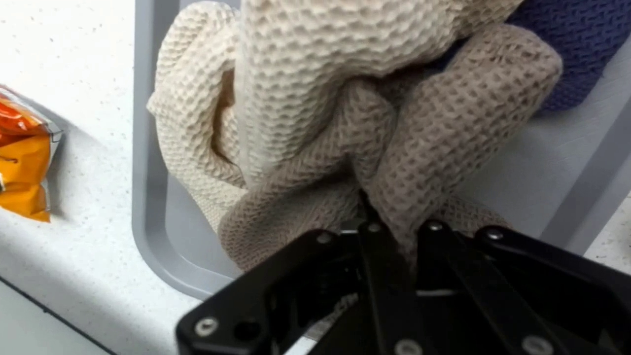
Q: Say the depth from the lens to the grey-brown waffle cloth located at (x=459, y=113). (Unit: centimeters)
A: About 11.4 centimeters.
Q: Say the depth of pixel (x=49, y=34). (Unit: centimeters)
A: About 25.4 centimeters.
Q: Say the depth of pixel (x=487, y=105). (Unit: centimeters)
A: About 11.2 centimeters.
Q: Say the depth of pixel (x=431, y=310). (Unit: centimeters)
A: About 9.0 centimeters.
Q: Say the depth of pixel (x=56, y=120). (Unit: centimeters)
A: About 28.2 centimeters.
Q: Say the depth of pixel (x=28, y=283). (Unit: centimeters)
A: About 37.1 centimeters.
